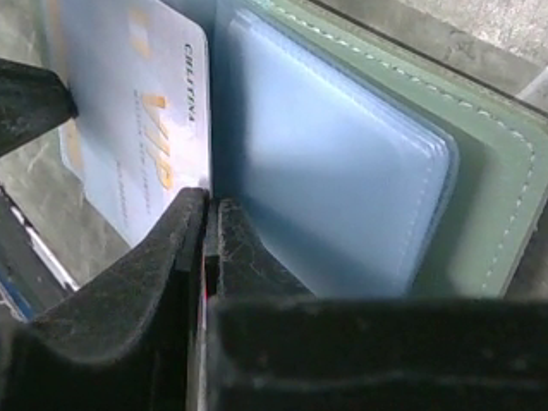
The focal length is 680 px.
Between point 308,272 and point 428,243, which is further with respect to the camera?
point 308,272

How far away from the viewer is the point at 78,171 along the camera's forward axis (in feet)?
0.719

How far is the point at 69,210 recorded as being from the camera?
257mm

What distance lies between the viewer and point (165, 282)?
0.311 ft

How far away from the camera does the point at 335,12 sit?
12.4 cm

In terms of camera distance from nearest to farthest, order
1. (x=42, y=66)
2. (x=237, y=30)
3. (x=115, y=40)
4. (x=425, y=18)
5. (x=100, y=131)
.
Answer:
(x=425, y=18)
(x=237, y=30)
(x=115, y=40)
(x=100, y=131)
(x=42, y=66)

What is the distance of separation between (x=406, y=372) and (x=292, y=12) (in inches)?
4.06

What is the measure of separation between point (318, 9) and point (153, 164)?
2.63 inches

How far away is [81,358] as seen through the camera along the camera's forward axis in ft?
0.146

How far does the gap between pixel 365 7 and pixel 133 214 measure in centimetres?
10.2

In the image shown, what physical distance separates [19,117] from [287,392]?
0.583ft

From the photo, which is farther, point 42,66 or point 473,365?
point 42,66

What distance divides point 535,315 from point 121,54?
143 mm

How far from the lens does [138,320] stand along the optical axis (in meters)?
0.081

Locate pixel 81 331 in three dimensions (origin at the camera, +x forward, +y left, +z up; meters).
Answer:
(0.078, 0.022, -0.014)

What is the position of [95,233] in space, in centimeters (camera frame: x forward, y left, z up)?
(24.8, 6.6, -1.0)

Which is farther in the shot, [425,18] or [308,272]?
[308,272]

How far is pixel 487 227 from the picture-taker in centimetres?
11.5

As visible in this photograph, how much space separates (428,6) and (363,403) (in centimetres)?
9.0

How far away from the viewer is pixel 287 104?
131 millimetres

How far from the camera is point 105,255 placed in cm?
24.8

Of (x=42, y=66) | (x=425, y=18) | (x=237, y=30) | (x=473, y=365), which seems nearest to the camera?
(x=473, y=365)

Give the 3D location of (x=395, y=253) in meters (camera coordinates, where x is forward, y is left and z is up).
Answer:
(0.125, -0.022, -0.008)
